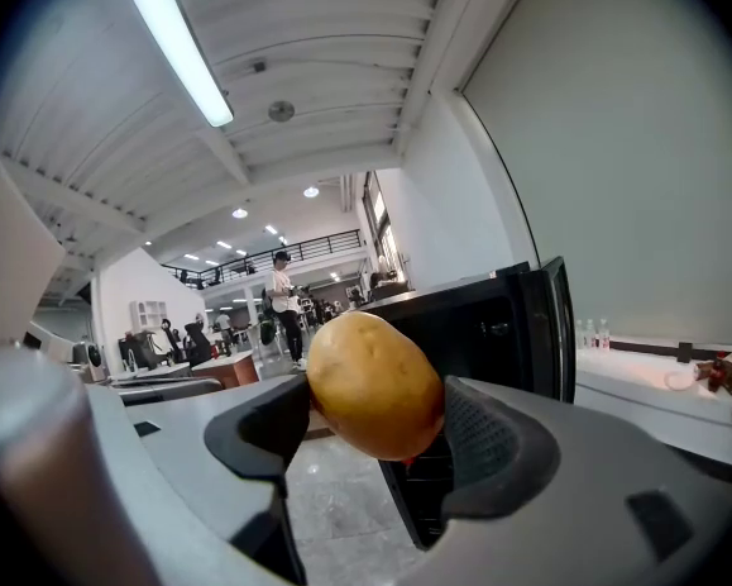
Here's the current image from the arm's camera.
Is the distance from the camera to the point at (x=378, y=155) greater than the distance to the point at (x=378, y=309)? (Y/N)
Y
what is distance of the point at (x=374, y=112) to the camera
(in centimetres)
About 171 cm
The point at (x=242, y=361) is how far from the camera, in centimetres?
About 201 cm
